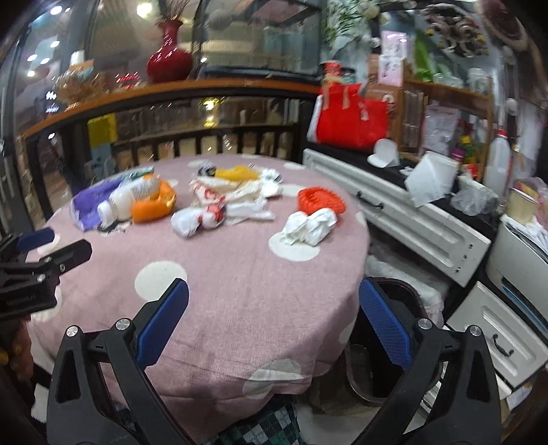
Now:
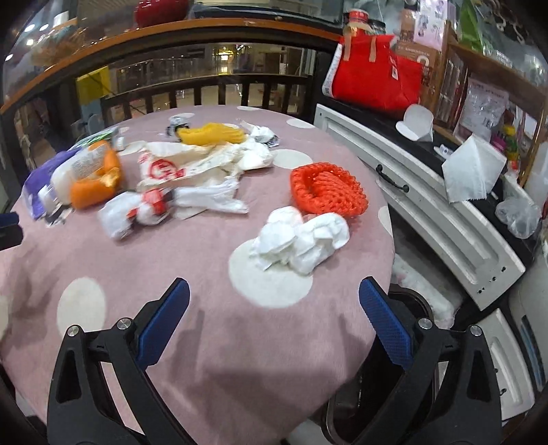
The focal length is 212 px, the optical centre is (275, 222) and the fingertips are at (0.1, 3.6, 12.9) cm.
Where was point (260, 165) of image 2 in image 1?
[274, 194]
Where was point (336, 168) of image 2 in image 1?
[325, 189]
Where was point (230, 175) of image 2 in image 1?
[258, 199]
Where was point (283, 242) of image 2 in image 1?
[300, 224]
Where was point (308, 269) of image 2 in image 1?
[316, 241]
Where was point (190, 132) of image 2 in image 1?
[225, 172]
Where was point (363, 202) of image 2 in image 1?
[343, 205]
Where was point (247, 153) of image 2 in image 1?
[264, 186]
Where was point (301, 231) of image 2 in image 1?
[310, 218]
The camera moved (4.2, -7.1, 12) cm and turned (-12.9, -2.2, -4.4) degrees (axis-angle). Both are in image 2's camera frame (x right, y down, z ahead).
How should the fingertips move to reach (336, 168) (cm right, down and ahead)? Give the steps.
Match in image 1: (325, 189)
Lens distortion: too large to triangulate
Depth ≈ 21.9 cm
Right of the camera ≈ 6.7 cm
Down from the camera ≈ -5.9 cm
Offset = (right, down, depth) − fingertips = (6.7, -5.9, 21.9) − (0.1, 3.6, 12.9) = (6.6, -9.5, 9.0) cm
Would closing now pinch that exact spot? no
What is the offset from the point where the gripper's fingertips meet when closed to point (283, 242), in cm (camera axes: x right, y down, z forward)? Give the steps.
Match in image 1: (300, 224)
Lens distortion: small
With the camera's turn undone = (300, 224) rotated by (12.9, 2.2, 4.4) degrees = (311, 178)
Shift in y = 178 − 242 = -64 px
Pixels from centre = 178 − 222 = -44 px
Depth = (focal length × move down − pixels from centre × move ahead) / shift = (212 × (-7.1) − (-44) × 12) / (-64) = (-1505.2 − (-528)) / (-64) = -977.2 / (-64) = 15.3 cm
Right of the camera = (x − centre x) × depth / focal length = (283 − 275) × 15.3 / 212 = 0.6 cm
Down from the camera = (y − centre y) × depth / focal length = (242 − 222) × 15.3 / 212 = 1.4 cm
Offset = (right, down, depth) − fingertips = (0.6, 1.4, 15.3) − (0.1, 3.6, 12.9) = (0.5, -2.2, 2.4) cm
Would closing now pinch that exact spot? no
